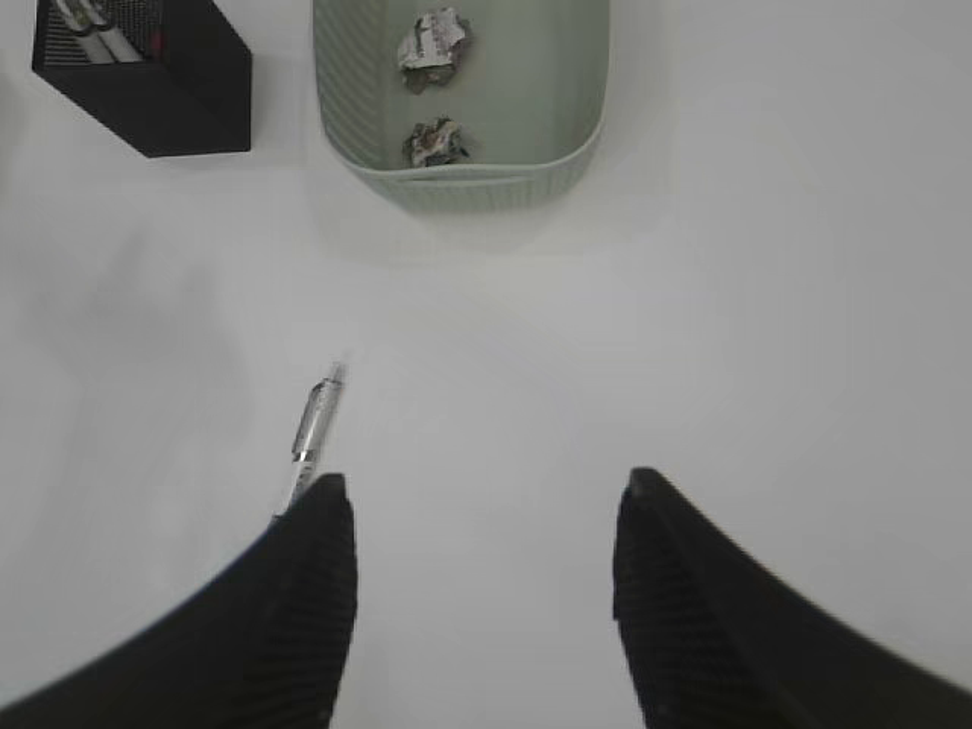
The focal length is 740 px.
Q1. Tell me the end-effector-frame translation to the white pen @ (113, 37).
A. 20.2cm left, then 5.1cm up, then 36.4cm forward B. 20.2cm left, then 5.1cm down, then 36.4cm forward C. 20.2cm right, then 5.1cm down, then 36.4cm forward D. 20.2cm right, then 5.1cm up, then 36.4cm forward
A1. A

Q2. Is the pen holder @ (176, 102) inside 30cm of the manipulator's finger tips?
A. Yes B. No
A2. B

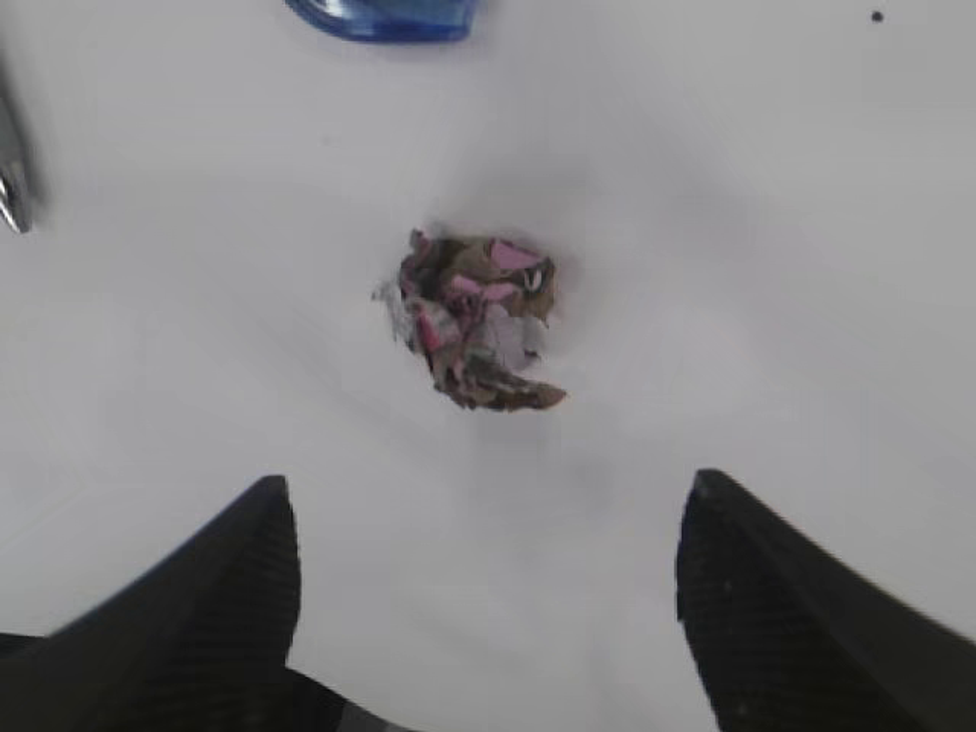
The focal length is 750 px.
Q3. Tell me the end-effector-frame translation to the small paper scrap. In cm, please.
A3. 0.4cm left, then 1.4cm up, then 5.1cm forward

